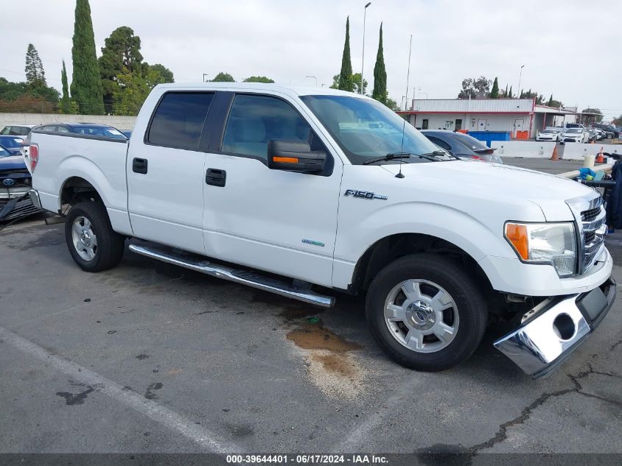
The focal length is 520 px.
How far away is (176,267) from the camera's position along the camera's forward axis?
247 inches

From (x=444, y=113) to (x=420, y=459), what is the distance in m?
59.1

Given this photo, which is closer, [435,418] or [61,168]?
[435,418]

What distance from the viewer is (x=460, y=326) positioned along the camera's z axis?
11.3ft

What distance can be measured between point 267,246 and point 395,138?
1.43 m

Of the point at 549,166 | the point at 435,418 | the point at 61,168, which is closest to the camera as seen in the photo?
the point at 435,418

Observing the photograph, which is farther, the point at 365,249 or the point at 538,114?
the point at 538,114

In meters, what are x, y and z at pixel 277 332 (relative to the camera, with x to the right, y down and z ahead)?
(-0.28, 0.83, 4.39)

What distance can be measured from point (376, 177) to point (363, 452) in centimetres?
181

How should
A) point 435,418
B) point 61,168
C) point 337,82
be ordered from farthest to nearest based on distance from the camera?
point 337,82 > point 61,168 > point 435,418

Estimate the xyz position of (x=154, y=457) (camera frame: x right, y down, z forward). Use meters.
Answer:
(-0.83, 1.19, 2.77)

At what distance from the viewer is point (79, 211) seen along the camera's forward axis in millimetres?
5799

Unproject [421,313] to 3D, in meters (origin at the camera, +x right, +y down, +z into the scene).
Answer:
(0.76, 0.56, 3.60)

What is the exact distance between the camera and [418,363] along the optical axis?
3670 mm

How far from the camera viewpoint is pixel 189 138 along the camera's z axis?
4.78 m

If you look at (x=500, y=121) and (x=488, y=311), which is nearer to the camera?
(x=488, y=311)

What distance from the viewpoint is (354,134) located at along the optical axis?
4141mm

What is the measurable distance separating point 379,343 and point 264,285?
1.07 m

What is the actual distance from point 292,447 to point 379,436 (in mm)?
504

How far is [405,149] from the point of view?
14.2 ft

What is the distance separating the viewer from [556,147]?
1092 inches

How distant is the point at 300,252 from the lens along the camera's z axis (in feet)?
13.3

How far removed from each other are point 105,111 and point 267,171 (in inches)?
1594
